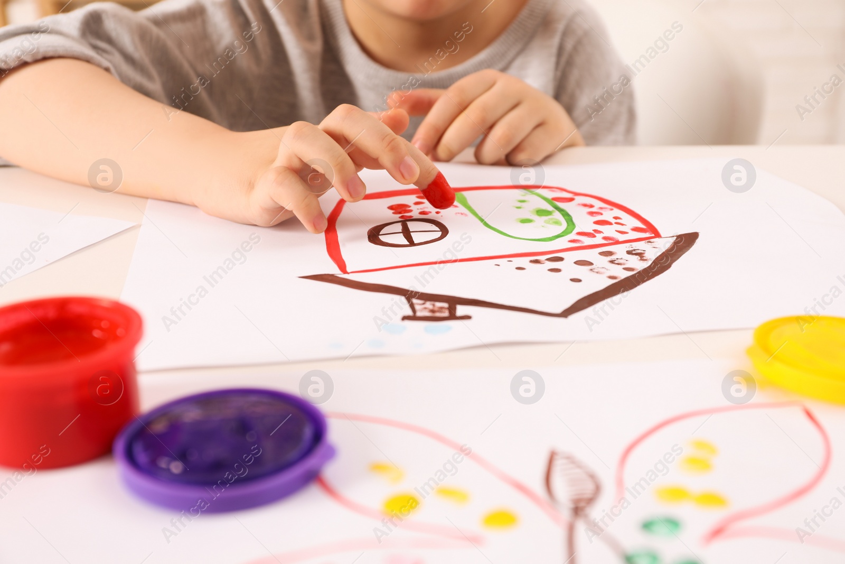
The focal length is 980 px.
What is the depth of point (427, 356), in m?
0.347
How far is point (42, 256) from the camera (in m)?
0.417
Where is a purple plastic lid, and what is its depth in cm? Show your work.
Location: (224, 449)
Edge pixels: (118, 462), (325, 437)
Span in the image = sqrt((325 - 118)**2 + (462 - 437)**2) = 209 px
Physical span ~ 6.2 cm
Distance from the camera = focal length * physical span / span in the image = 980 * 6.2 / 209 = 29.1 cm
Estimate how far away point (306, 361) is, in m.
0.344
